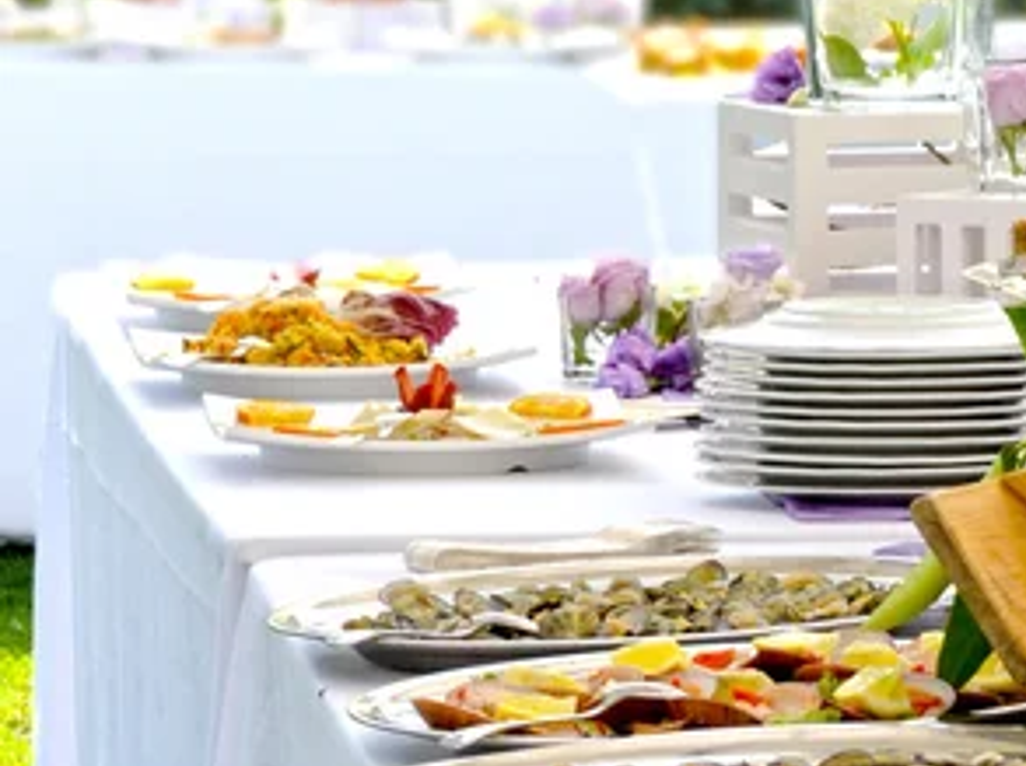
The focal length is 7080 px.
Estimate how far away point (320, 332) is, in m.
5.623
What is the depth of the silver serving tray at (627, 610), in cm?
413.1
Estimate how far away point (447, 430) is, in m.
4.946
